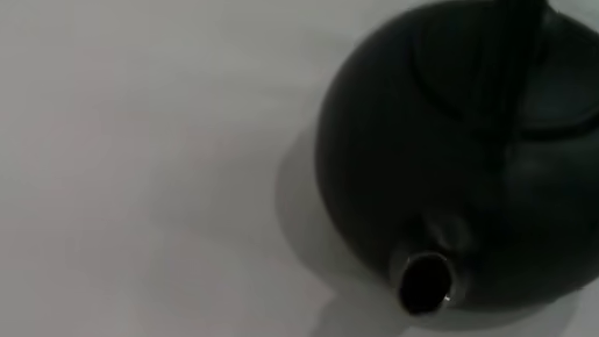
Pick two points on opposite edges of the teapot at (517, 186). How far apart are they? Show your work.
Real size ≈ 12.5 cm
Edges: (379, 29), (597, 277)
Apparent size = √((597 − 379)² + (277 − 29)²) = 330 px
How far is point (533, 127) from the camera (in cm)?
24.1
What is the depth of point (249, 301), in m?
0.287
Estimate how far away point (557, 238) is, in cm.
24.2
